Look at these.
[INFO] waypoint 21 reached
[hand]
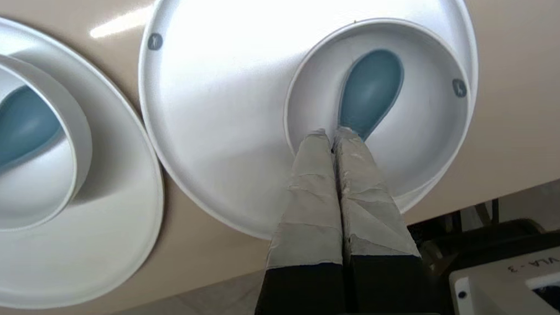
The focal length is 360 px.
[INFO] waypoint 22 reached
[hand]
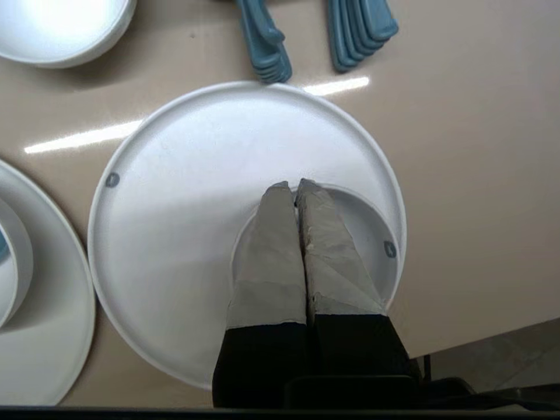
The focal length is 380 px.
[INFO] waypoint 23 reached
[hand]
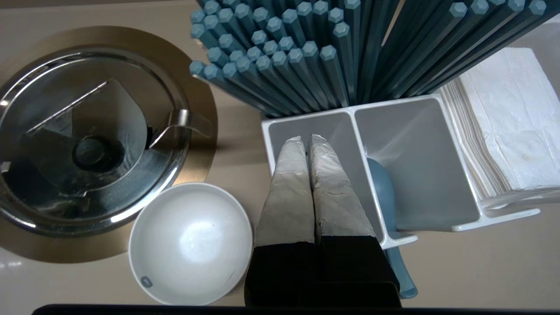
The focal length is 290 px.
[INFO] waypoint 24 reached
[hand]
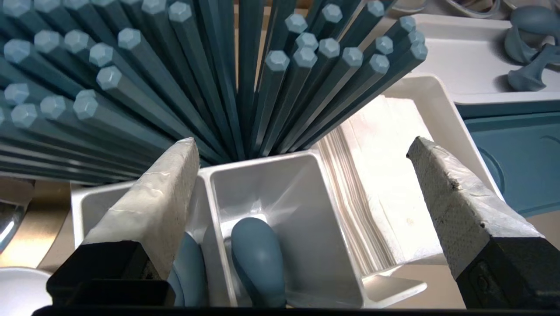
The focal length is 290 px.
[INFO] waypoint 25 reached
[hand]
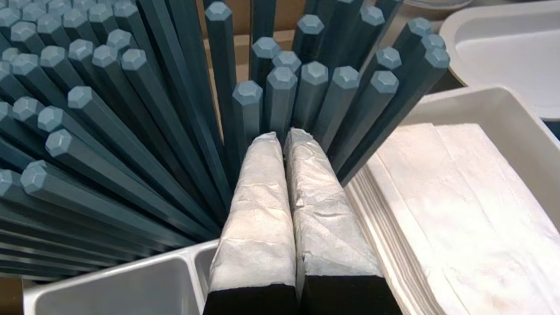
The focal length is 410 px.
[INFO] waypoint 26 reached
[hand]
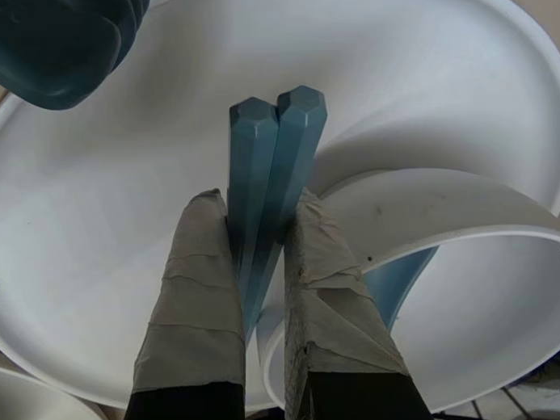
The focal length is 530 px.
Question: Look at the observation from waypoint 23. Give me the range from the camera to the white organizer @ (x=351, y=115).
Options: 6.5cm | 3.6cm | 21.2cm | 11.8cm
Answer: 21.2cm

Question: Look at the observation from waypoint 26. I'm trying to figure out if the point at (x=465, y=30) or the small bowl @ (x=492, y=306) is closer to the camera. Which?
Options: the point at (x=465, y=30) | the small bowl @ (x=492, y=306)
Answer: the point at (x=465, y=30)

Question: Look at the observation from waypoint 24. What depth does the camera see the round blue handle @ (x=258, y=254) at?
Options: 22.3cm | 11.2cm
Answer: 22.3cm

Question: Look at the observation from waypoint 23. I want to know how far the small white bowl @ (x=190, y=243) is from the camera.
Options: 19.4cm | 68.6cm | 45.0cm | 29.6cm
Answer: 29.6cm

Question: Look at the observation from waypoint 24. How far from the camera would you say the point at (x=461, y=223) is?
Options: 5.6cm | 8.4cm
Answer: 8.4cm

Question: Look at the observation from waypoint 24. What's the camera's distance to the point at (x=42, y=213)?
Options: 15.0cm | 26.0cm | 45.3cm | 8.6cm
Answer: 26.0cm

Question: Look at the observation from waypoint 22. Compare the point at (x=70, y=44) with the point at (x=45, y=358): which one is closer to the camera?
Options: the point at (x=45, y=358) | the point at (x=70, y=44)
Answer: the point at (x=70, y=44)

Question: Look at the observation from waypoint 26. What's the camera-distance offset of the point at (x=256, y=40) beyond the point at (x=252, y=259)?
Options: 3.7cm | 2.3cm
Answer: 2.3cm

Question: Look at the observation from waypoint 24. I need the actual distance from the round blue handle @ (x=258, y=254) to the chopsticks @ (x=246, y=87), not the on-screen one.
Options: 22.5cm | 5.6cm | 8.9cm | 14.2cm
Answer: 14.2cm

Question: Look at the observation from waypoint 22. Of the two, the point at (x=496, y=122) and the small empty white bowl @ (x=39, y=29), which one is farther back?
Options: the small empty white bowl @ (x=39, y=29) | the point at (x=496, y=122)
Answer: the point at (x=496, y=122)

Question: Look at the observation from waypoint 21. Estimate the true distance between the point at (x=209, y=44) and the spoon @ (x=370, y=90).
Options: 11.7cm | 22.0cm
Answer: 11.7cm

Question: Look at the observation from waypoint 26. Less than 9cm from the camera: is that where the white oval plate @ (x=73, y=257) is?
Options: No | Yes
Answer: No

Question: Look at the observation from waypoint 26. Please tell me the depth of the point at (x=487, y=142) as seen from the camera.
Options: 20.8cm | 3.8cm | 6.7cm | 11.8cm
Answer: 20.8cm

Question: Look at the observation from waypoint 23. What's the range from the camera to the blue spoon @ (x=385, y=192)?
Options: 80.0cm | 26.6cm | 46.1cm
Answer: 26.6cm

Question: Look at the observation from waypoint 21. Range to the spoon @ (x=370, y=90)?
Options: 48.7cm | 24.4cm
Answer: 24.4cm

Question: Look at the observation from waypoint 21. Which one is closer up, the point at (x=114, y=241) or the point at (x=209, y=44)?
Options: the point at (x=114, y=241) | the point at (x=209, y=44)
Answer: the point at (x=209, y=44)

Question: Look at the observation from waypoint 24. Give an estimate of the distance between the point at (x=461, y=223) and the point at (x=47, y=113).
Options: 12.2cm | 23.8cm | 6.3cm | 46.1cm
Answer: 12.2cm

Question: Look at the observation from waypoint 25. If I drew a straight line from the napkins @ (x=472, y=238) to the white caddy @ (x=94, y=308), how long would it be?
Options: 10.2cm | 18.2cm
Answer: 18.2cm

